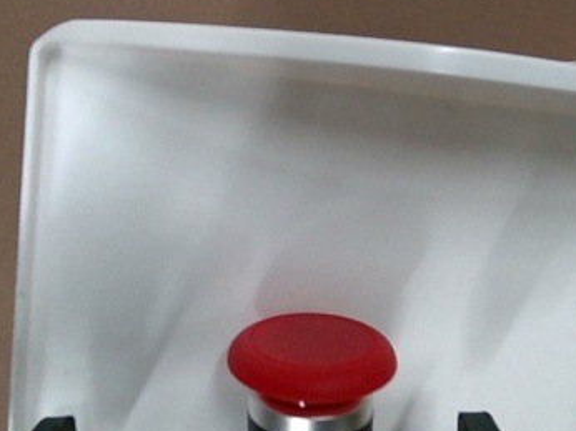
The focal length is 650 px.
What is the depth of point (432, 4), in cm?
31.1
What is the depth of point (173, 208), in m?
0.159
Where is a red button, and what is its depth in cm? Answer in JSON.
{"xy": [312, 363], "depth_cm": 14.6}
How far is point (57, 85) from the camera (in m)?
0.145
